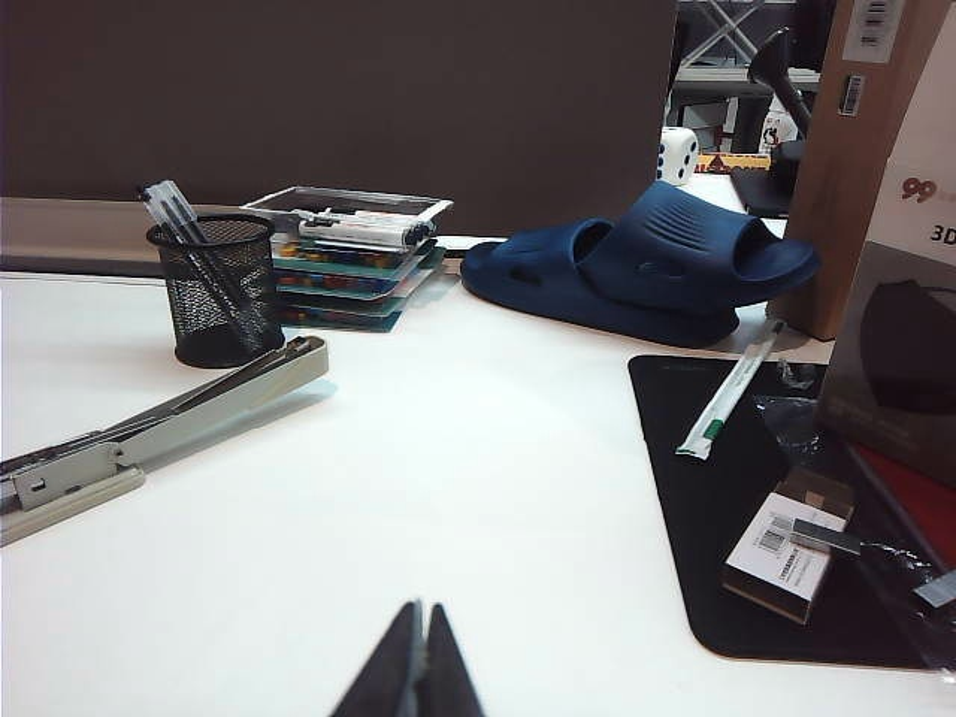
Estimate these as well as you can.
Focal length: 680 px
Question: Let me know the depth of the stapler at pixel x=144, y=435. [centimeters] No need to be exact.
Answer: About 39 cm.

Question: Relative to my gripper, is the stapler at pixel x=144, y=435 on the left or the right?
Answer: Left.

